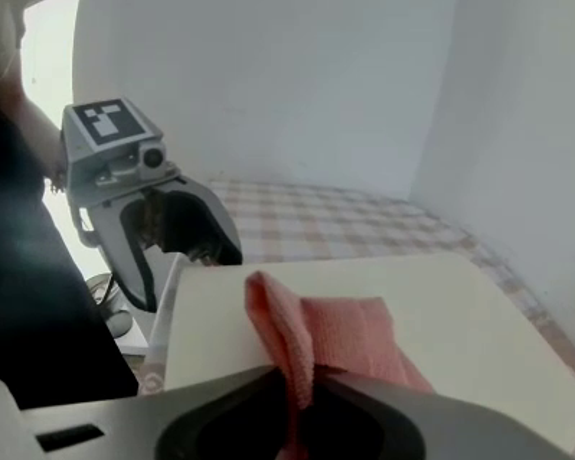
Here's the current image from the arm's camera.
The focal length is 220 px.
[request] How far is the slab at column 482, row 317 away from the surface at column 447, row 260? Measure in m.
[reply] About 0.095 meters.
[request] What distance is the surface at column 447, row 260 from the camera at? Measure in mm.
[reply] About 229 millimeters.
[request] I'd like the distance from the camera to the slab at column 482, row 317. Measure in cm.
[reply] About 14.7 centimeters.
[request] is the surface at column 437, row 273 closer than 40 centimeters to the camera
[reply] Yep.
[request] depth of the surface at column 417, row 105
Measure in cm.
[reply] About 58.6 centimeters.
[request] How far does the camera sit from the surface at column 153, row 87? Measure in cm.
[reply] About 49.1 centimeters.
